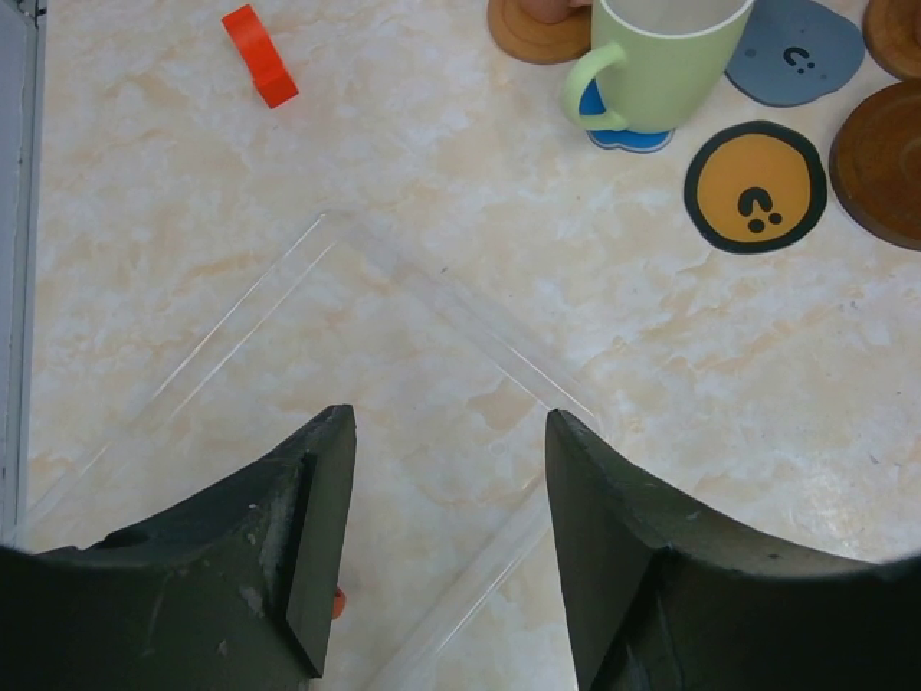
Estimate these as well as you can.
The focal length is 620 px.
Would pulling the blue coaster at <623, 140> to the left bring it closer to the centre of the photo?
yes
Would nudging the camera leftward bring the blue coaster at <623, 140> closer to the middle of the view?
no
